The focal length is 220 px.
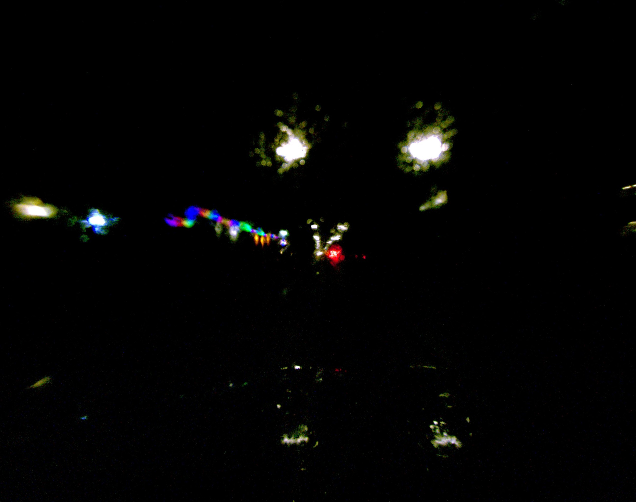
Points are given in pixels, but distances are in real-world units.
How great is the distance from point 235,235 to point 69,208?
1688cm

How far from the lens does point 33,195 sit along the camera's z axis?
9143 millimetres

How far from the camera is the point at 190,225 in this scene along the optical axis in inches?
721

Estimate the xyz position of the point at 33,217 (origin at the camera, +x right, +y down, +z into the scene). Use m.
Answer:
(-11.29, -1.44, 8.82)

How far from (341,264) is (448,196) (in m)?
25.5

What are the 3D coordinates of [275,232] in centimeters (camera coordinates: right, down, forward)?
(-956, -472, 4897)

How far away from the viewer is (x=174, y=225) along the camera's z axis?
16.7 m

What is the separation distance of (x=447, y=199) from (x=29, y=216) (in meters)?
47.0

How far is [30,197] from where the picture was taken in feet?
29.6

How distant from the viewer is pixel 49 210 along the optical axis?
32.1 ft

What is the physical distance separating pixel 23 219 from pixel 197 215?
10.3 meters

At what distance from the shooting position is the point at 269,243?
44.4 meters

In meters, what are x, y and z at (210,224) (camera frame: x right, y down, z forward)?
(-10.06, -2.71, 20.57)

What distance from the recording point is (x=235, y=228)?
89.4ft

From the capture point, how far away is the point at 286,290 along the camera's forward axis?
9.80 metres

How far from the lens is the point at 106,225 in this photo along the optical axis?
25.7 meters
